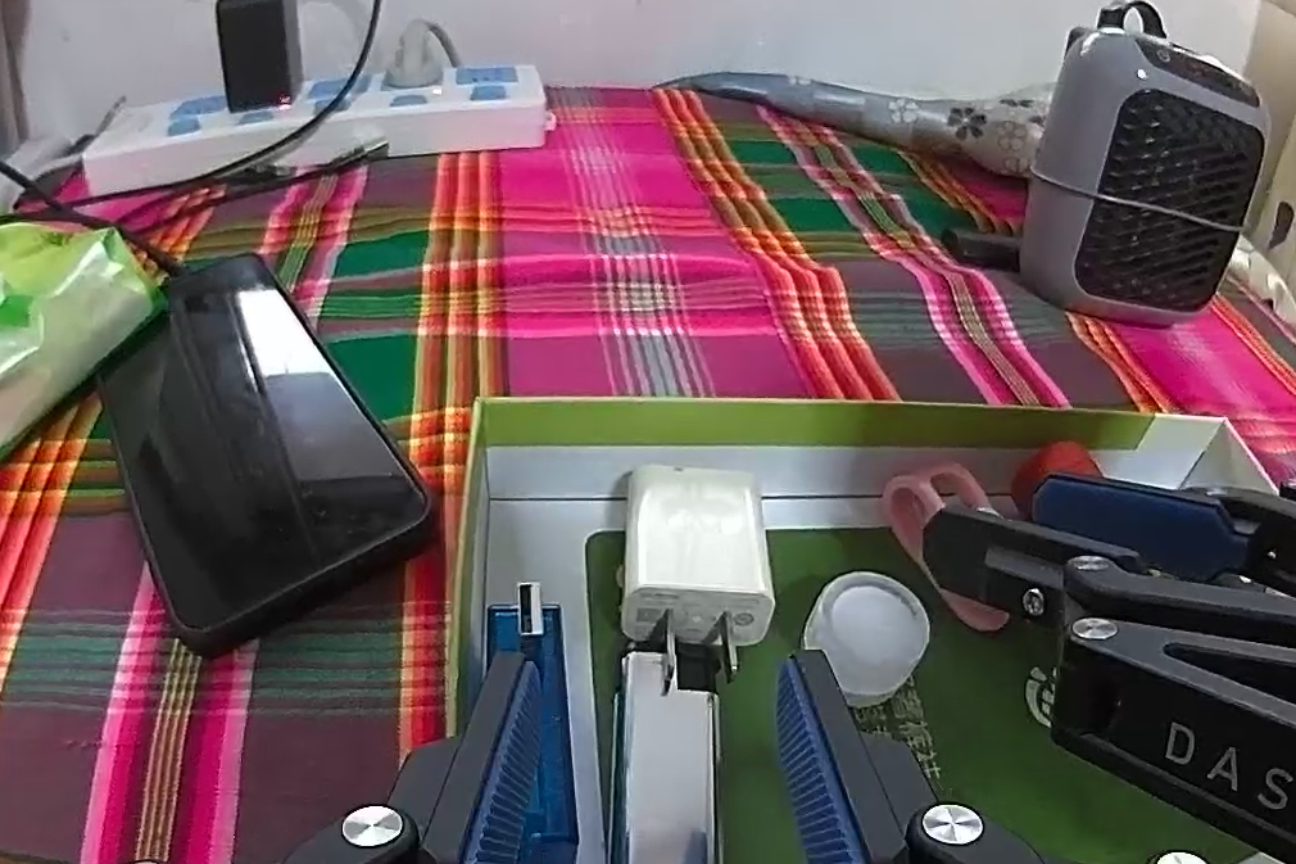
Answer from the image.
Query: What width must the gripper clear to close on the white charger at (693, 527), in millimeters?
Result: 32
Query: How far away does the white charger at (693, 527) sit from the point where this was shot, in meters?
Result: 0.179
